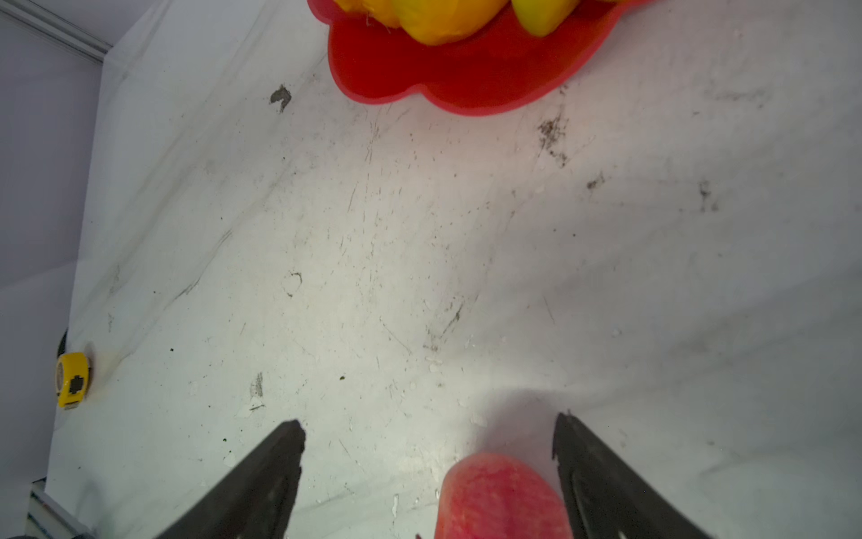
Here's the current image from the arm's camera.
Is the yellow ridged fruit at pixel (438, 21) left or right of the gripper, and by how much?
Answer:
0.009 metres to the right
pointing at the fruit bowl at pixel (369, 64): required horizontal and vertical move
Answer:
0.030 metres to the left, 0.103 metres up
Which way, up or down in the wrist camera picture, should the jaws move so they point straight at the yellow ridged fruit at pixel (438, 21)?
Answer:
up
How far ahead, along the approach direction, is the fruit bowl at pixel (369, 64) from the gripper fingers?
Answer:
0.147 metres
Question for the scene: gripper goes 0.2 metres ahead in its facing direction — is the yellow ridged fruit at pixel (438, 21) still beyond it? Answer yes or no.
Answer:
no
